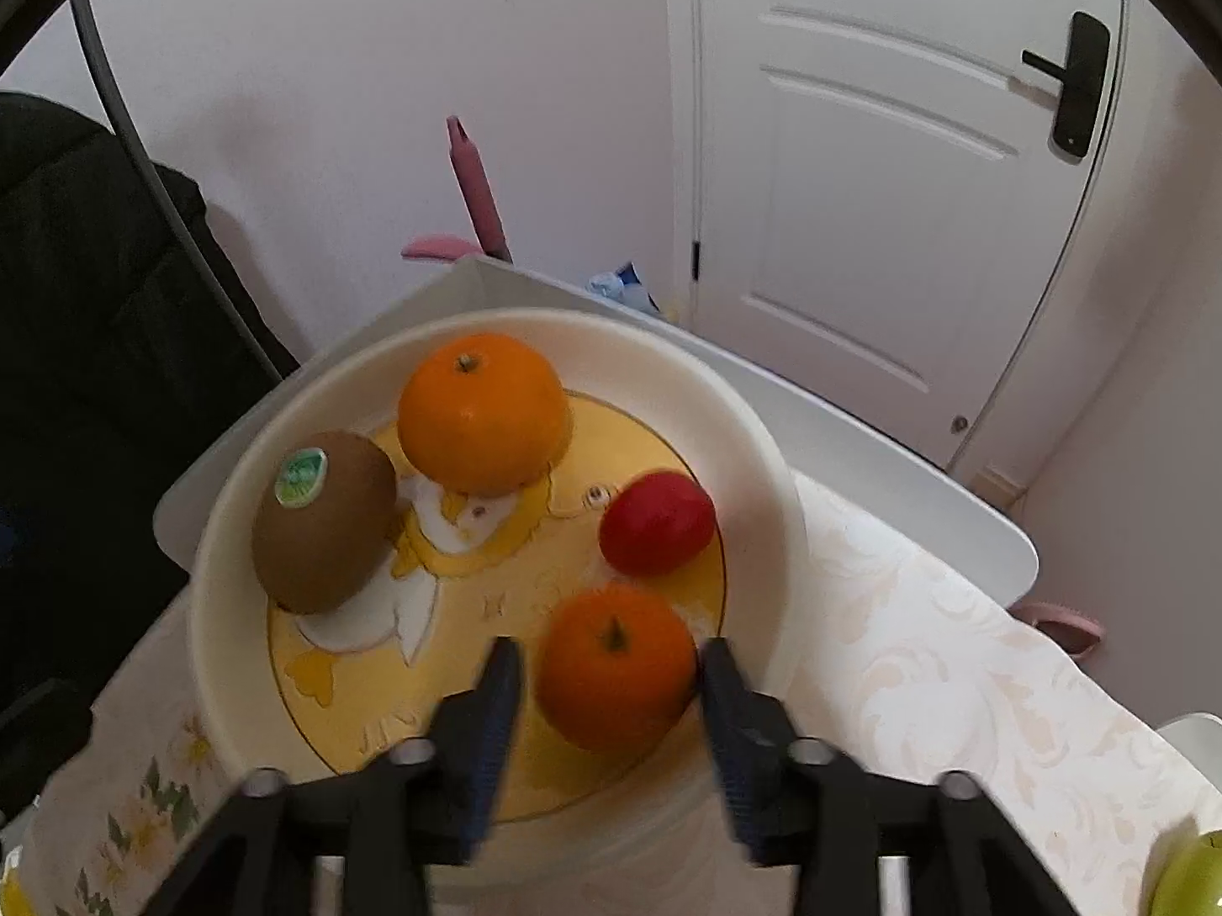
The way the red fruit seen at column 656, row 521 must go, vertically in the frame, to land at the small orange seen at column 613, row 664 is down.
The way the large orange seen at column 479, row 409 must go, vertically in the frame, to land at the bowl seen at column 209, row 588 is down.
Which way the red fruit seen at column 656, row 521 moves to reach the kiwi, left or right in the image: left.
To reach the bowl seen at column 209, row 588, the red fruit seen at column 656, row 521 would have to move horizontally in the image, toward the left.
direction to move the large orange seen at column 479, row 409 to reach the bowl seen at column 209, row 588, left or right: left
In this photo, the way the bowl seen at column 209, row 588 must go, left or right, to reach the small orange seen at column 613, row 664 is right.
